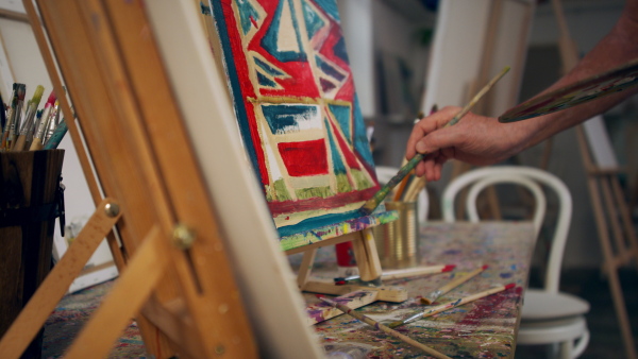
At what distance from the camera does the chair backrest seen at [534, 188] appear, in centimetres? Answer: Approx. 187.6 centimetres.
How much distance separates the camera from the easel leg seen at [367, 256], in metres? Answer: Approx. 1.055 metres.
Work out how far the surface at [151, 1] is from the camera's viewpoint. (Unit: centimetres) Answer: Approx. 64.4 centimetres.
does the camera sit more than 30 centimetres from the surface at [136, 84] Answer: Yes.
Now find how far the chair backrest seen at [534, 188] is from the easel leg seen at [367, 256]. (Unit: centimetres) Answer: Approx. 99.5 centimetres.
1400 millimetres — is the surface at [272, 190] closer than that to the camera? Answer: Yes.
